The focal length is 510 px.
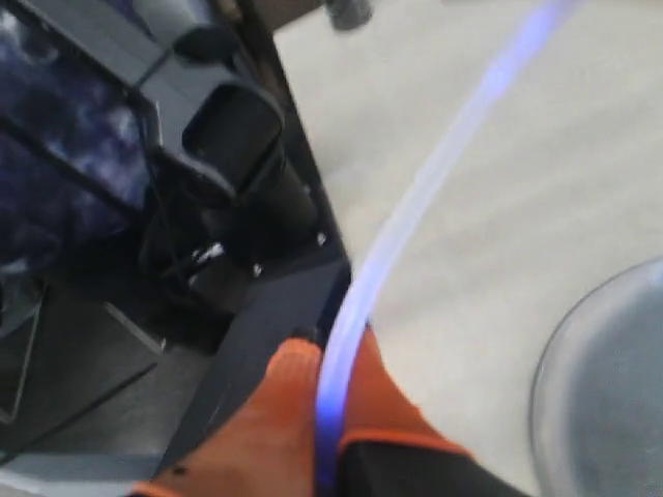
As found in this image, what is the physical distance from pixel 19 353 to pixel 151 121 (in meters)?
1.81

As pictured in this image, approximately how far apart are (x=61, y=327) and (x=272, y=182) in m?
1.71

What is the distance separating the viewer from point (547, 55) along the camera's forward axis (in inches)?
22.62

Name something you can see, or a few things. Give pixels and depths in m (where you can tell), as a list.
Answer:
- plate (611, 395): 0.343 m
- stick (415, 217)

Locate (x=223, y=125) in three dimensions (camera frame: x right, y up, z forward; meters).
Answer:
(-0.085, 0.081, 0.411)

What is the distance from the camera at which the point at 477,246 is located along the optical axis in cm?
45.7

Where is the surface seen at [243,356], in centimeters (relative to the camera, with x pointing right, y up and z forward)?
(-8.0, -12.2, 47.9)

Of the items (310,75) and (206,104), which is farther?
(310,75)

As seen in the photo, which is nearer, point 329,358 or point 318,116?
point 329,358

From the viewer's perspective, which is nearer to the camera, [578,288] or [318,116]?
[578,288]

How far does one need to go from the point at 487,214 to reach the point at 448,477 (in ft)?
1.43

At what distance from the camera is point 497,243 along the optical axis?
17.76 inches

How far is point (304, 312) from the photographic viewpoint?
479mm

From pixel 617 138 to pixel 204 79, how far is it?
1.213 feet

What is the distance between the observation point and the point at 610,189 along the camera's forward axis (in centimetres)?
44.0

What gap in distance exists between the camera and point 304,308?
1.574 ft

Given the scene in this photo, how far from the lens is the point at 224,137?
41.0cm

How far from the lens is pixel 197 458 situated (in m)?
0.07
